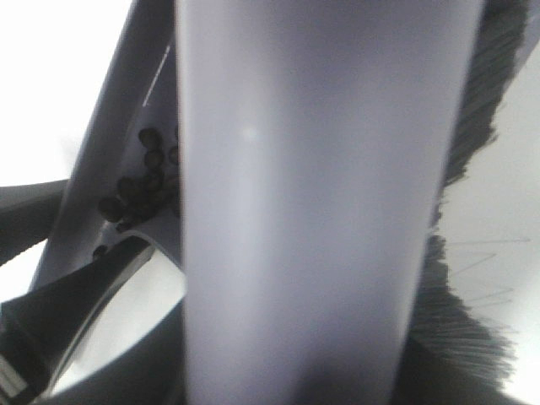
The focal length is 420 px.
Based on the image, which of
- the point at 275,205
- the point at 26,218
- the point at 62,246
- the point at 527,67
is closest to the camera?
the point at 275,205

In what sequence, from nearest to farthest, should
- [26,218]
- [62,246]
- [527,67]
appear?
[527,67] < [26,218] < [62,246]

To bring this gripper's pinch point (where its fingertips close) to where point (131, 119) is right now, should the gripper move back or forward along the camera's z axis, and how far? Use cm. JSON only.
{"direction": "forward", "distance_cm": 5.7}

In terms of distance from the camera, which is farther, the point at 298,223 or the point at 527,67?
the point at 527,67

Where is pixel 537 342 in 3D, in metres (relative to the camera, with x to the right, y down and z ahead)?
(0.079, 0.046, 0.126)

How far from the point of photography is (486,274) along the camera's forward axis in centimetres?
12.8

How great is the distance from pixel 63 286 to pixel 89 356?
0.355ft

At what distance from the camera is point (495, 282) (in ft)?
0.42

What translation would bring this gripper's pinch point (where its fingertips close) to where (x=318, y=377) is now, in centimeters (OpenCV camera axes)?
(0.7, -0.1, -5.3)

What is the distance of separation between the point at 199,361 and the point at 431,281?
8.9 cm

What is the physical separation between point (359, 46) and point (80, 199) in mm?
165

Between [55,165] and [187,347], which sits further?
[55,165]

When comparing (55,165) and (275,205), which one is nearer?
(275,205)

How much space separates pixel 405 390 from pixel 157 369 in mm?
39

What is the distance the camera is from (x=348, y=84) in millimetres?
57

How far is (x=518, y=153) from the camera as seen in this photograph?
0.383 feet

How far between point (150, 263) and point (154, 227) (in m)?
0.03

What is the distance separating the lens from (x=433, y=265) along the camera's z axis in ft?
0.44

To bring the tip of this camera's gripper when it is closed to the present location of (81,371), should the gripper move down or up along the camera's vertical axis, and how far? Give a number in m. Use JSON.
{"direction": "down", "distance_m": 0.073}

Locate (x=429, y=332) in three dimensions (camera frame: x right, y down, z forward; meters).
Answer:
(0.053, 0.048, 0.140)

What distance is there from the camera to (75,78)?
7.33 inches

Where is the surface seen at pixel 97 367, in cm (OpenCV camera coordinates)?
(-9.6, 9.9, 23.6)

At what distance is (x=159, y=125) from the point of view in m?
0.17

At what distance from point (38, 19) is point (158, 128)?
3.01 inches

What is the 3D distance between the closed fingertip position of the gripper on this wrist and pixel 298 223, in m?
0.07

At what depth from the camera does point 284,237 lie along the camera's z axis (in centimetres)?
6.2

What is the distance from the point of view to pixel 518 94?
113 mm
